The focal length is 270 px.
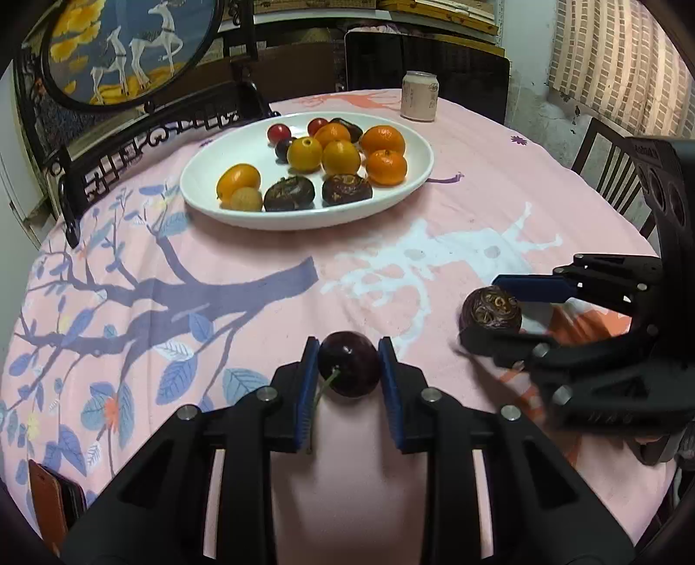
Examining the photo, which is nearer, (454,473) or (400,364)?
(454,473)

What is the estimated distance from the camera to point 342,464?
103 millimetres

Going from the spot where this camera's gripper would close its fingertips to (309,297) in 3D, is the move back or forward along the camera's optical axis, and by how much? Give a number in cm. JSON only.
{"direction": "forward", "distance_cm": 3.5}

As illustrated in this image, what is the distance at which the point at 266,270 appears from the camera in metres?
0.180

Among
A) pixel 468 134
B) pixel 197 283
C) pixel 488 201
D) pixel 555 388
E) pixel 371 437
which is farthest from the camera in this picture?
pixel 468 134

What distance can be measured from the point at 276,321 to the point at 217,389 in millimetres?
54

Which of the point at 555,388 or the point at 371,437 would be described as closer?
the point at 555,388

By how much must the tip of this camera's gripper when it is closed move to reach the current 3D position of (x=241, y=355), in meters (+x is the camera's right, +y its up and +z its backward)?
(-0.060, -0.010, -0.009)

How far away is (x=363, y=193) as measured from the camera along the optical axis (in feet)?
0.652

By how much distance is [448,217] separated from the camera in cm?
22.0

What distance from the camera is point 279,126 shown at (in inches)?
11.45

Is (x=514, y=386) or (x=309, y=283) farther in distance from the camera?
(x=309, y=283)

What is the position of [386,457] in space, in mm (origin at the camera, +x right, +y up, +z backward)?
(19, -87, -105)

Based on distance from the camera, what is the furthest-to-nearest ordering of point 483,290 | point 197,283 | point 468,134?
1. point 468,134
2. point 197,283
3. point 483,290

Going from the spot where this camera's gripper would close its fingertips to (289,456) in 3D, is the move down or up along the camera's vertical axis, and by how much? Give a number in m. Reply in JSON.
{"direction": "down", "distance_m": 0.052}

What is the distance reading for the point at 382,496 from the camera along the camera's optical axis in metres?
0.092

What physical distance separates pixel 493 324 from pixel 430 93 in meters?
0.410

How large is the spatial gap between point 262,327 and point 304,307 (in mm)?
29

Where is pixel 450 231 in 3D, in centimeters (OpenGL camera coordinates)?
(8.5, 3.6, -20.8)

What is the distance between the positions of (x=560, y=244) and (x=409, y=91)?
344 mm

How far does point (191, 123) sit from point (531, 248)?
499 mm

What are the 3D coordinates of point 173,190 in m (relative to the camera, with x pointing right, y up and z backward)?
(-0.213, 0.104, -0.264)

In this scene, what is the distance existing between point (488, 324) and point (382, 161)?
0.528ft

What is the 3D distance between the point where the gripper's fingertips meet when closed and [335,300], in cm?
3.9

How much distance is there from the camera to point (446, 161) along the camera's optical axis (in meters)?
0.292

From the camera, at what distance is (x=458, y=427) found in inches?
2.43

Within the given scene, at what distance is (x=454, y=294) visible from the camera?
168mm
